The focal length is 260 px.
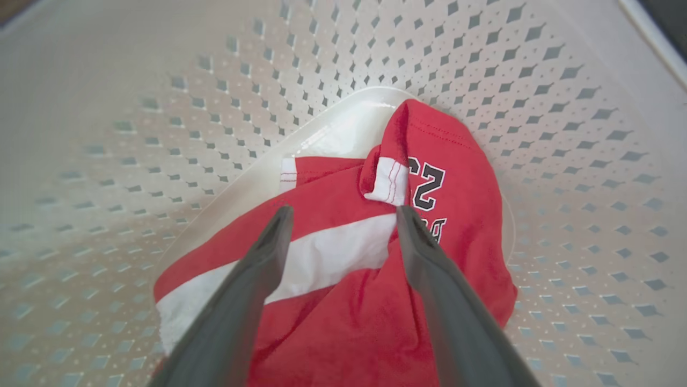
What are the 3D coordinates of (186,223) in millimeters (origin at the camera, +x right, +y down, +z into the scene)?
(-116, 13, 189)

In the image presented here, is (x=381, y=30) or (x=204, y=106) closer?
(x=204, y=106)

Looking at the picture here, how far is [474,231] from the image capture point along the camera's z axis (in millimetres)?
163

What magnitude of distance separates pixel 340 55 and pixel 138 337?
0.673 ft

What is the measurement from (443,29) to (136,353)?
257 mm

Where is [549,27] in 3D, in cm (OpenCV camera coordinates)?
(10.4, -9.1, 12.7)

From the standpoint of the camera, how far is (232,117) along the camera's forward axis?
0.487 ft

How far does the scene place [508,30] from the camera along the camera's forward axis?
0.459 ft

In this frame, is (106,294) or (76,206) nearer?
(76,206)

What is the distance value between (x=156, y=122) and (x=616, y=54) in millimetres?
215

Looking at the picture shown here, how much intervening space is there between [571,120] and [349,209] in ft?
0.462

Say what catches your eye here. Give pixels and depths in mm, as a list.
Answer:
- clothing [462,226]: 165 mm

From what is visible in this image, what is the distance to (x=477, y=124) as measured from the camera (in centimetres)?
19.3

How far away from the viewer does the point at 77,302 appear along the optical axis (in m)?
0.116

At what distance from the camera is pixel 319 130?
0.215m

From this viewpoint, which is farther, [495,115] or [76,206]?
[495,115]

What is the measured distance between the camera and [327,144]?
217mm

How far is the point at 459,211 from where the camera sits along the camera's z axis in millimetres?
165
